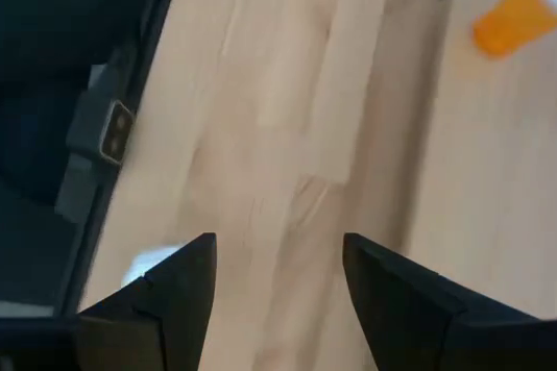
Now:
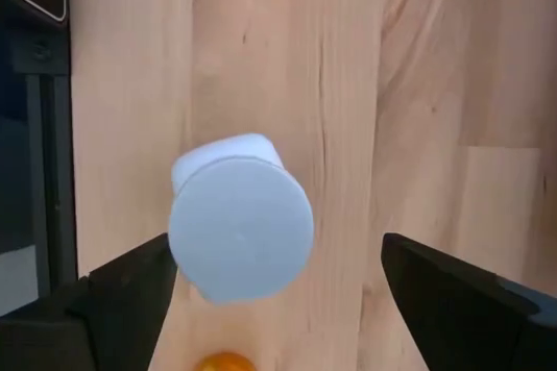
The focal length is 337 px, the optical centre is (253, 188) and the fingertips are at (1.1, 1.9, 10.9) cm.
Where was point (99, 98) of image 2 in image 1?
[126, 203]
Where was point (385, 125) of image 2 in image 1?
[287, 247]
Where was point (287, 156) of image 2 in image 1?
[225, 253]
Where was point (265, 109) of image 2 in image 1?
[217, 225]
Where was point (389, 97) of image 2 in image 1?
[292, 232]
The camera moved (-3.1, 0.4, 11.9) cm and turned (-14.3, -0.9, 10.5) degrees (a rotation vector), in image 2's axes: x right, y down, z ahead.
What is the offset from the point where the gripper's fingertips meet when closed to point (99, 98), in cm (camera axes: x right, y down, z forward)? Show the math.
Match in image 1: (126, 203)
Lens distortion: small
Without the rotation = (126, 203) rotated by (14.3, 0.9, -10.5) degrees = (128, 141)
Disparity in y = 141 − 98 = 43 px
Pixels from centre = 141 − 188 = -47 px
Depth = (focal length × move down − pixels from centre × move ahead) / disparity = (337 × 0.4 − (-47) × 11.9) / 43 = (134.8 − (-559.3)) / 43 = 694.1 / 43 = 16.1 cm
Right of the camera = (x − centre x) × depth / focal length = (99 − 253) × 16.1 / 337 = -7.4 cm
Down from the camera = (y − centre y) × depth / focal length = (98 − 188) × 16.1 / 337 = -4.3 cm
From the fingertips = (right, down, depth) − fingertips = (-7.4, -4.3, 16.1) − (1.1, 1.9, 10.9) = (-8.5, -6.2, 5.2) cm
If I closed now, would that point be between the fingertips? no
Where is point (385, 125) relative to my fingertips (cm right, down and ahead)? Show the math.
Match in image 1: (287, 247)
Lens distortion: small
Without the rotation = (287, 247) rotated by (14.3, 0.9, -10.5) degrees = (294, 155)
Disparity in x = 294 − 385 = -91 px
Pixels from centre = 294 − 253 = 41 px
Depth = (focal length × move right − pixels from centre × move ahead) / disparity = (337 × (-3.1) − 41 × 11.9) / (-91) = (-1044.7 − 487.9) / (-91) = -1532.6 / (-91) = 16.8 cm
Right of the camera = (x − centre x) × depth / focal length = (385 − 253) × 16.8 / 337 = 6.6 cm
Down from the camera = (y − centre y) × depth / focal length = (125 − 188) × 16.8 / 337 = -3.1 cm
From the fingertips = (right, down, depth) − fingertips = (6.6, -3.1, 16.8) − (1.1, 1.9, 10.9) = (5.5, -5.0, 5.9) cm
If I closed now, would that point be between the fingertips? no
